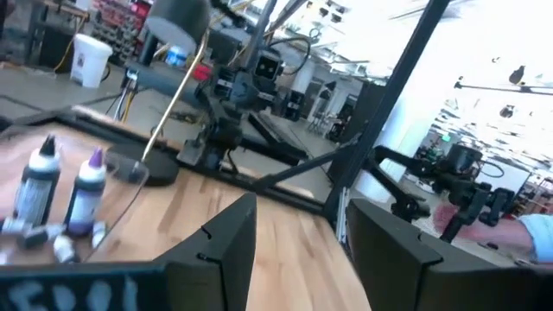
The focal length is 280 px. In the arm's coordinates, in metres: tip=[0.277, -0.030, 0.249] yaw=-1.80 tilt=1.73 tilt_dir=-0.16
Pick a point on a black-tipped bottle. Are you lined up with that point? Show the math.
Black-tipped bottle: at (41, 172)
Spot straight below the gripper: below the picture
Error right in the picture: about -0.252 m
Error up in the picture: about 0.210 m
Picture right, in the arm's axes = (cos(yaw), sin(yaw)) = (cos(-1.80), sin(-1.80)) = (-0.227, -0.974)
Picture up, in the arm's axes = (-sin(yaw), cos(yaw)) = (0.974, -0.227)
Move = error right * picture right + error up * picture up = -0.252 * (-0.227, -0.974) + 0.210 * (0.974, -0.227) = (0.262, 0.198) m
Target = tip + move = (0.277, -0.030) + (0.262, 0.198) = (0.539, 0.168) m
Length of the move = sqrt(0.262^2 + 0.198^2) = 0.328 m
Lined up (within 0.02 m)? 0.328 >= 0.02, so no
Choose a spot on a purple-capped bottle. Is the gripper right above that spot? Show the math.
Purple-capped bottle: at (89, 185)
Spot straight below the gripper: below the picture
Error right in the picture: about -0.205 m
Error up in the picture: about 0.229 m
Picture right, in the arm's axes = (cos(yaw), sin(yaw)) = (cos(-1.80), sin(-1.80)) = (-0.227, -0.974)
Picture up, in the arm's axes = (-sin(yaw), cos(yaw)) = (0.974, -0.227)
Move = error right * picture right + error up * picture up = -0.205 * (-0.227, -0.974) + 0.229 * (0.974, -0.227) = (0.270, 0.148) m
Target = tip + move = (0.277, -0.030) + (0.270, 0.148) = (0.547, 0.118) m
Length of the move = sqrt(0.270^2 + 0.148^2) = 0.308 m
Lined up (within 0.02 m)? 0.308 >= 0.02, so no
